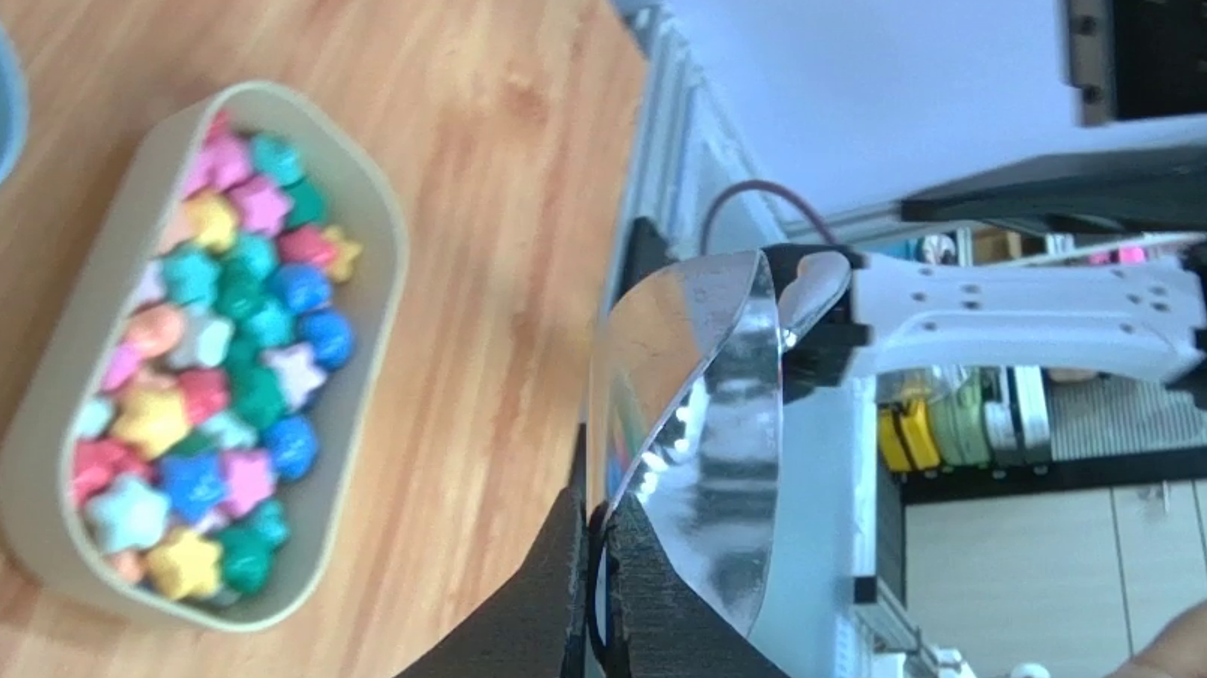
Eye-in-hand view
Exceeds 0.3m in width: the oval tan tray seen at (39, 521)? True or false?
False
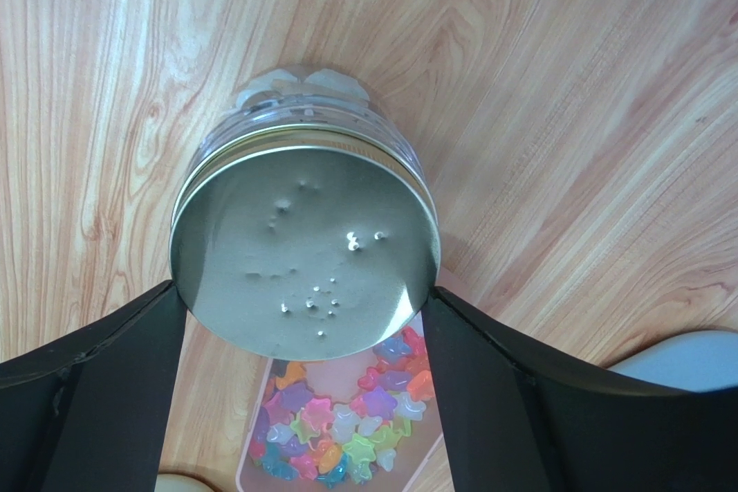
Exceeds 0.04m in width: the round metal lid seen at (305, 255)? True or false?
True
